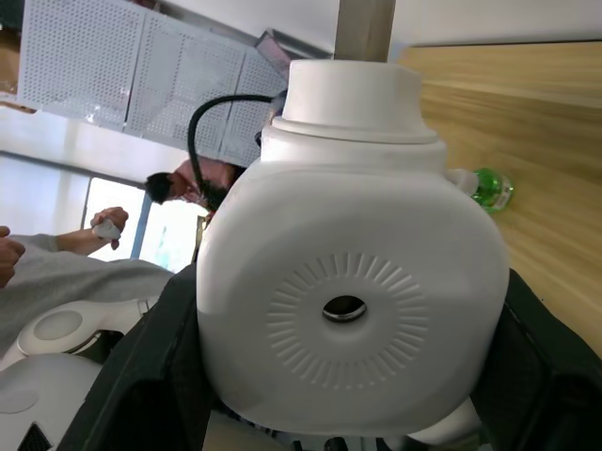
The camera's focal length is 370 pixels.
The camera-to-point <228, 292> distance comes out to 0.06 metres.
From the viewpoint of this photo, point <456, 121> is 0.47 metres away.
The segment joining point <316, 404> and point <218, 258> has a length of 0.04 metres.
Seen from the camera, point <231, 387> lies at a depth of 0.07 metres.
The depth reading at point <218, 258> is 0.06 metres.
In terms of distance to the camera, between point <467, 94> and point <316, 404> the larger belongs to point <467, 94>.
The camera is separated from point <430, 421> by 0.07 metres.
